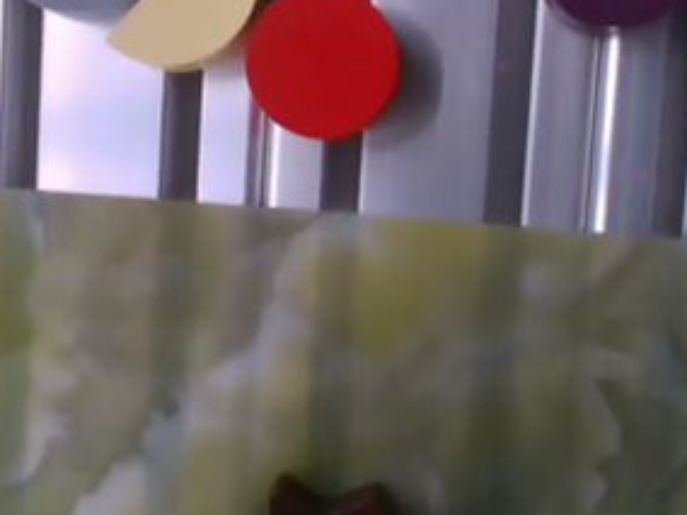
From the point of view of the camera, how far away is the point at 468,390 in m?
0.27

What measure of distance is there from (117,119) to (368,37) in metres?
0.07

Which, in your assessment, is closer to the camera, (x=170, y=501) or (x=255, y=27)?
(x=255, y=27)

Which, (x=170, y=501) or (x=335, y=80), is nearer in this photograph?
(x=335, y=80)

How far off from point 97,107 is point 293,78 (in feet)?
0.17

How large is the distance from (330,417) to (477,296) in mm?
47

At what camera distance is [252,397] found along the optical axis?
0.880 feet

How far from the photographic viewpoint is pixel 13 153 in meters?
0.27

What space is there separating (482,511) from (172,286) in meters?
0.09

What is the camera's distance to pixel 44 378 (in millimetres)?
270

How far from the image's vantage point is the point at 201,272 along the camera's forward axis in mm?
267

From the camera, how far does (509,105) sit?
263mm

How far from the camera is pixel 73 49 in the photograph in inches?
10.46

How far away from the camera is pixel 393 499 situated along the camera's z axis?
26.8 cm

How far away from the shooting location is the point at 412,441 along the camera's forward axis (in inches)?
10.53

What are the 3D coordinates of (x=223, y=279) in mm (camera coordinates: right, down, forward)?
(-29, 5, 266)

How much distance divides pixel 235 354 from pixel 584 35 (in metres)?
0.11

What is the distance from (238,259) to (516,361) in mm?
72

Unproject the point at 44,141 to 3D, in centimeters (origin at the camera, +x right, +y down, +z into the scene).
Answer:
(-7.3, -2.8, 26.7)

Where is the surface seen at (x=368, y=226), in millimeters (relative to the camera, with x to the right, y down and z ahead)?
(6, -8, 264)
